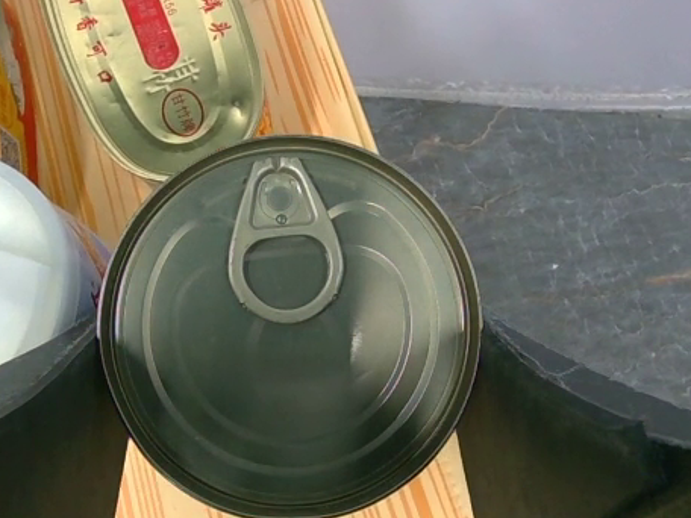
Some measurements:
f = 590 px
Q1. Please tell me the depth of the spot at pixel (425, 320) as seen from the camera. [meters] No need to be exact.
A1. 0.12 metres

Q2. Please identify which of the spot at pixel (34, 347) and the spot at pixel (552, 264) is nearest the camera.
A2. the spot at pixel (34, 347)

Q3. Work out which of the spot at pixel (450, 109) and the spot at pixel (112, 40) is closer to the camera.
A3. the spot at pixel (112, 40)

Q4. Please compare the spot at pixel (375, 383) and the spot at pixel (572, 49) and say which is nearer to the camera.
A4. the spot at pixel (375, 383)

